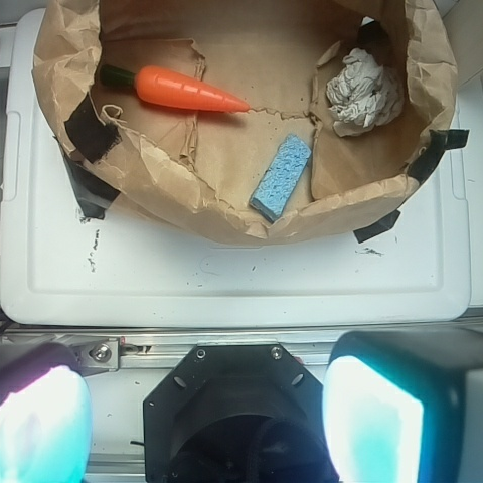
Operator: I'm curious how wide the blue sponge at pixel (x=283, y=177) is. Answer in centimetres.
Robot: about 2.6 centimetres
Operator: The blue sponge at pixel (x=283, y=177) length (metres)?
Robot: about 0.067 metres
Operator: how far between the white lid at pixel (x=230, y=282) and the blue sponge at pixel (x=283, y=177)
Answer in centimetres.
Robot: about 9.5 centimetres
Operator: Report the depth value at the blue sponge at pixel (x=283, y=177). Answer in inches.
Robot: about 10.4 inches
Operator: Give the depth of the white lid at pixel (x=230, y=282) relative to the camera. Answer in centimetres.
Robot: about 27.8 centimetres
